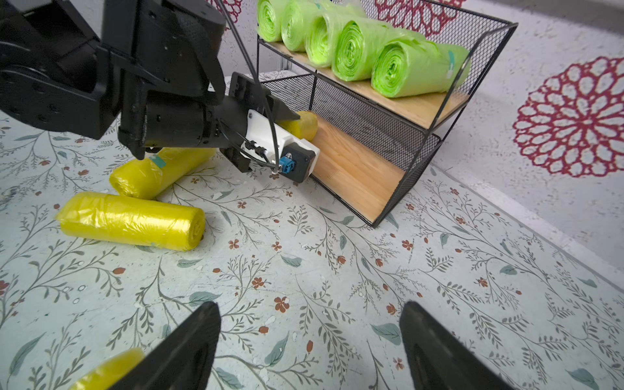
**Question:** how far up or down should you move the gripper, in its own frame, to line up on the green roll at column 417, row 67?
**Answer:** Up: 94 mm

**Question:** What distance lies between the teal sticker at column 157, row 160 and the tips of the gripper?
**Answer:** 295 mm

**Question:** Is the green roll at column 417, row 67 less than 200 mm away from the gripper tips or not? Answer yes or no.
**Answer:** No

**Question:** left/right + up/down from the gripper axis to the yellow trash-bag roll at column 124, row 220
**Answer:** Left: 200 mm and down: 42 mm

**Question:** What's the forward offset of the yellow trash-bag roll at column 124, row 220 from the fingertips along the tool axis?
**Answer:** 131 mm

